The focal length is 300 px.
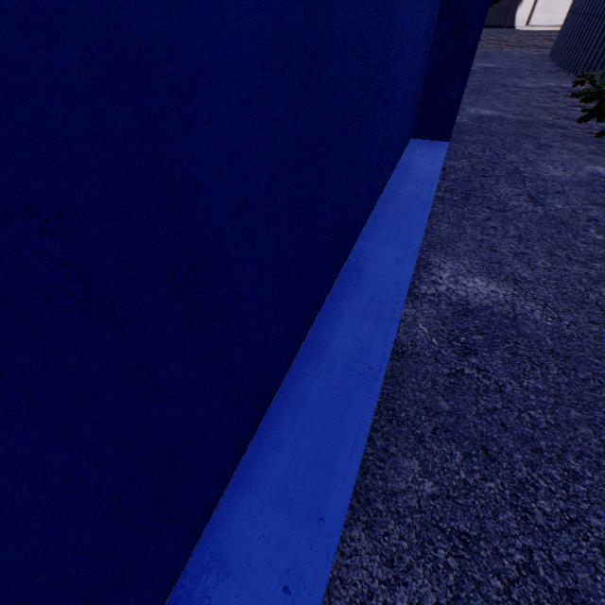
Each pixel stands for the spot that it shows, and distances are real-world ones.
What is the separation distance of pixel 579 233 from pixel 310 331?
2589 millimetres

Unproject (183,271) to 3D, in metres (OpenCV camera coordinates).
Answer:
(-0.27, -0.07, 0.69)

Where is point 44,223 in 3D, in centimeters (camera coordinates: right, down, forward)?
(-35, -11, 41)

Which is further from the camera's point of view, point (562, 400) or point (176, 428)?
point (562, 400)

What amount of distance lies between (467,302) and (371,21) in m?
1.69

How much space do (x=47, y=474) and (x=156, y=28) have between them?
751mm

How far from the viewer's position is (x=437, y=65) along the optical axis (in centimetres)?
363

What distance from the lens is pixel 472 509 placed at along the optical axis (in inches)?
49.8

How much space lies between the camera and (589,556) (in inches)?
45.4

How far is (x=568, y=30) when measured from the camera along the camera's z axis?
25.1 feet

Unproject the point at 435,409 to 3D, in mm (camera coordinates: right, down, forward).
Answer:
(689, 556, 1568)

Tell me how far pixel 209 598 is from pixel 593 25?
11.2m

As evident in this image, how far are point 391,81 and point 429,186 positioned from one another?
52.7 inches

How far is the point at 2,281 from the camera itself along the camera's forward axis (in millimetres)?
383

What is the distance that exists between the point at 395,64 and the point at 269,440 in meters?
2.53

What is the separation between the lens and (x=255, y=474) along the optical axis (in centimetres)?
134

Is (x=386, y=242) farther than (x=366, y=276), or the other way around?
(x=386, y=242)

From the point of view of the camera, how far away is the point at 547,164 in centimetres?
362

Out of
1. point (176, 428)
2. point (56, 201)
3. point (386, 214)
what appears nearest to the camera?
point (56, 201)

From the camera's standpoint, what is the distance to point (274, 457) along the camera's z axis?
4.55ft

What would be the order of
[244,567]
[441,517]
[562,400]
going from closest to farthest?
[244,567] < [441,517] < [562,400]

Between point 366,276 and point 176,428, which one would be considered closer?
point 176,428

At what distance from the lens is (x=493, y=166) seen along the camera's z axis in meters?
3.63
